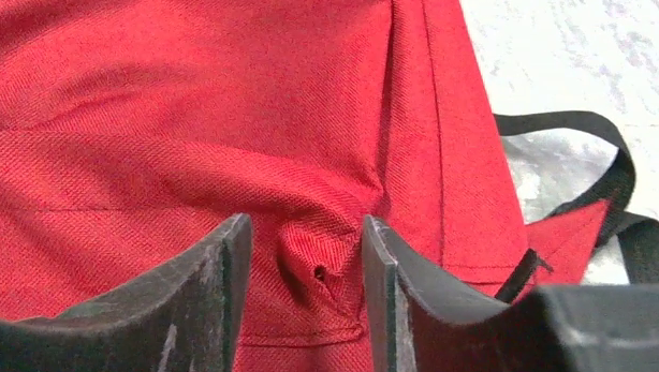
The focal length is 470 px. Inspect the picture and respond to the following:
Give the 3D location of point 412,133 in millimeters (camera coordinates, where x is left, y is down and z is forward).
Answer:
(-38, -24, 212)

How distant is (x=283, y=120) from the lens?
0.656 feet

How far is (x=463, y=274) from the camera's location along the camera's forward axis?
0.649 feet

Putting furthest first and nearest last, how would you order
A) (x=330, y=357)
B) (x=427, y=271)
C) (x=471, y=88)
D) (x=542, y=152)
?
1. (x=542, y=152)
2. (x=471, y=88)
3. (x=330, y=357)
4. (x=427, y=271)

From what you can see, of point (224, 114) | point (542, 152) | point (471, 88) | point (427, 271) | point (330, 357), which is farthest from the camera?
point (542, 152)

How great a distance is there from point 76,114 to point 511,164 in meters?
0.229

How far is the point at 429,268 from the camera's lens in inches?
3.89

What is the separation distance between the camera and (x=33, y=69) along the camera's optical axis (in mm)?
185

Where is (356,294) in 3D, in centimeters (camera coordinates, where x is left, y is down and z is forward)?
(-1.0, 3.8, 16.7)

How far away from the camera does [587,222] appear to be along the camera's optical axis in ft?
0.791

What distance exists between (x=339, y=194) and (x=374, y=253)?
0.056 meters

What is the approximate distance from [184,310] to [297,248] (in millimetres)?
75

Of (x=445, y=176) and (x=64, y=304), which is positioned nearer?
(x=64, y=304)

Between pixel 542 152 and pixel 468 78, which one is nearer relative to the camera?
pixel 468 78

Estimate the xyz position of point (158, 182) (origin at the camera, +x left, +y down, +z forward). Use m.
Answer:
(0.062, -0.001, 0.168)

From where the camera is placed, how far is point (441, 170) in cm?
21.1

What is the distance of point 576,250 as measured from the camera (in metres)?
0.240

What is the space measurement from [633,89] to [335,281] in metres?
0.260

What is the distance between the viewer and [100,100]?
18.8cm

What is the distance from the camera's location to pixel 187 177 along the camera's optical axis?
0.547ft

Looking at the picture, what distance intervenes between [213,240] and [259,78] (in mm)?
104

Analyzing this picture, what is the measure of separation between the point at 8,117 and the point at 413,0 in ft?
0.622

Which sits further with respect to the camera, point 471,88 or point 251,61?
point 471,88
